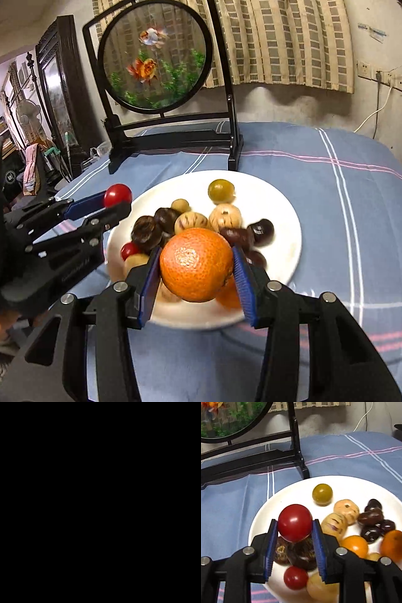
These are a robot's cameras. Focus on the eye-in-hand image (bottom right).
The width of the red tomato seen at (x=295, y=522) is 1.0 in.
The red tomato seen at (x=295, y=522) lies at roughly 4.3 in from the camera.
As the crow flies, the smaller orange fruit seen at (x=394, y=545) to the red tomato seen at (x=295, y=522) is 5.5 in.
